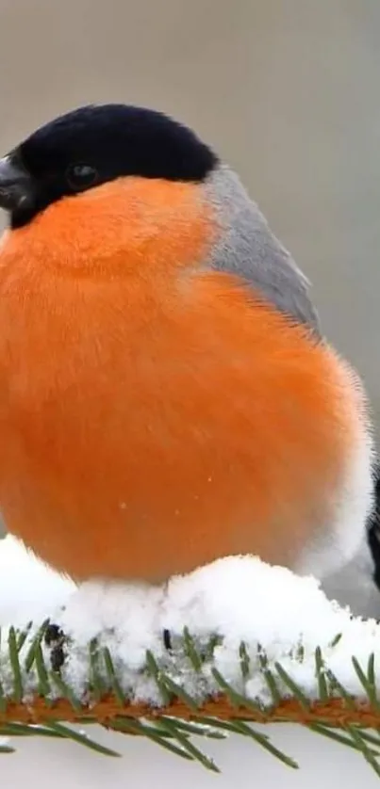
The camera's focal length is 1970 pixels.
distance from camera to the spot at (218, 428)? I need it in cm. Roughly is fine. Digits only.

48

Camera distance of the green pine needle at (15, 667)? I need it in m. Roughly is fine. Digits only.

0.44

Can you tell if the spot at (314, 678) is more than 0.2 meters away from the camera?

Yes

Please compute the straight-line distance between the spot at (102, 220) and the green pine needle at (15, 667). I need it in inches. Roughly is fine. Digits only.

5

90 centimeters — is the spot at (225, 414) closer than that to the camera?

Yes

